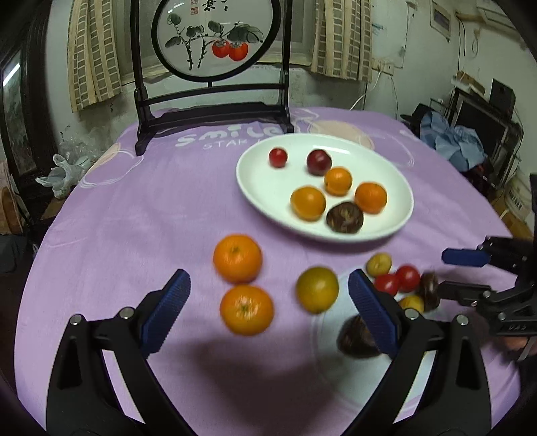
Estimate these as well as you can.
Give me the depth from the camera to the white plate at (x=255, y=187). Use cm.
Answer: roughly 27.3 cm
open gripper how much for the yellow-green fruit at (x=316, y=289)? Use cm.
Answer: roughly 3.9 cm
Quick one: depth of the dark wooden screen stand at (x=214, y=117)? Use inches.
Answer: roughly 17.2 in
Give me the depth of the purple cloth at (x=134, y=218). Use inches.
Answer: roughly 9.2 in
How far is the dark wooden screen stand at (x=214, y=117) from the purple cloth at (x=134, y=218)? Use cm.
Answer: roughly 31.3 cm
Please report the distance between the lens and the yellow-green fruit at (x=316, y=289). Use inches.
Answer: roughly 6.0 in
